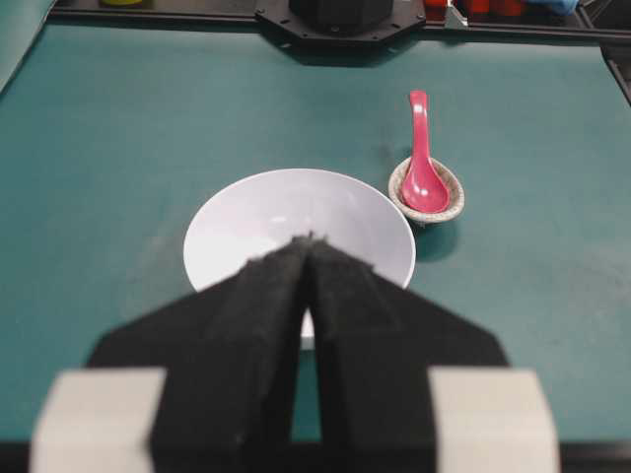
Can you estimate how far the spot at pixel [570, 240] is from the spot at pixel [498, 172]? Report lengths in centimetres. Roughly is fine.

About 6 centimetres.

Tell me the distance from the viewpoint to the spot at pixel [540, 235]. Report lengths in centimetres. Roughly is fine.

Approximately 32 centimetres.

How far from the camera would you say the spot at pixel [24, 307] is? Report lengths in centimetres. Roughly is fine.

It's about 28 centimetres away.

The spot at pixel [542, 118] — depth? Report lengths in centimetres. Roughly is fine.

Roughly 39 centimetres from the viewpoint.

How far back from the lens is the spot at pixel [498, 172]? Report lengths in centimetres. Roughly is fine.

Approximately 35 centimetres.

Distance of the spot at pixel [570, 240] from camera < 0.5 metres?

Yes

